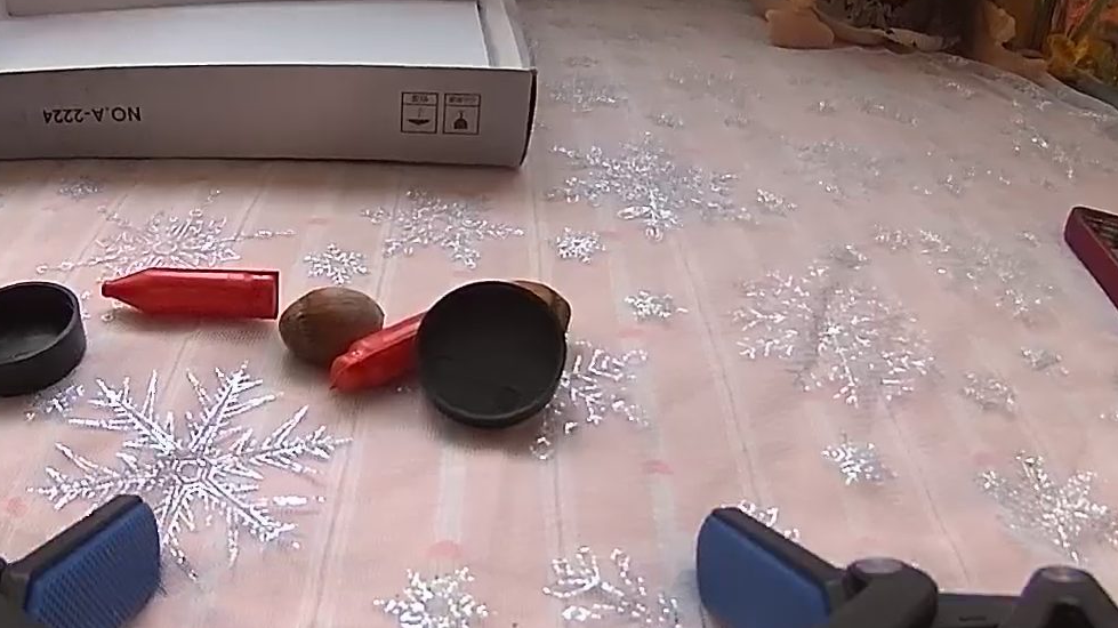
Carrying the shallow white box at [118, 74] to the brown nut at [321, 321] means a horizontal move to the right in the frame.
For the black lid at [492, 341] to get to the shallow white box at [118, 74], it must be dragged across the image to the left.
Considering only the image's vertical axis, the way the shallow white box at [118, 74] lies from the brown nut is up.
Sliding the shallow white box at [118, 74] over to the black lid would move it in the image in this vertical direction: down.
